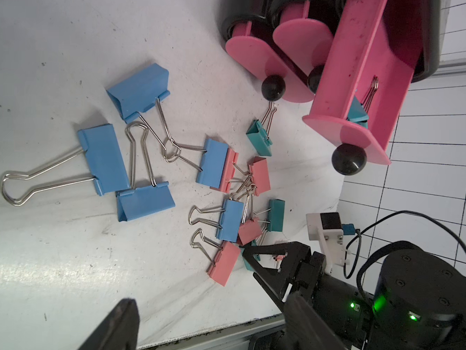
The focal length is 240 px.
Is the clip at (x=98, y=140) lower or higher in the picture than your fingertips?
Higher.
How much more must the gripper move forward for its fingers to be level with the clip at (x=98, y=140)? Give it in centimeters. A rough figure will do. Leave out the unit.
11
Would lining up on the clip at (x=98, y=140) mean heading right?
Nope.
